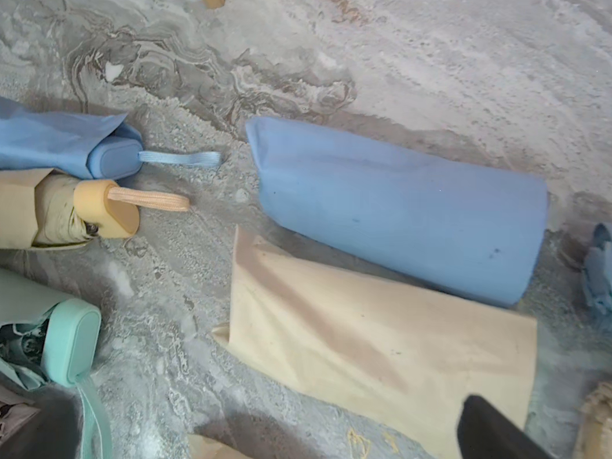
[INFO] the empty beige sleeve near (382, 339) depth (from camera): 0.218 meters
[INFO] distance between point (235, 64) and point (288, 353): 0.214 meters
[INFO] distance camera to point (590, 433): 0.206 meters
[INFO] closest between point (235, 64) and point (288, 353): point (288, 353)
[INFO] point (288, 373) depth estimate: 0.231 meters
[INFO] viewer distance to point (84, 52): 0.343 meters
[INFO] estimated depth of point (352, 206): 0.221 meters
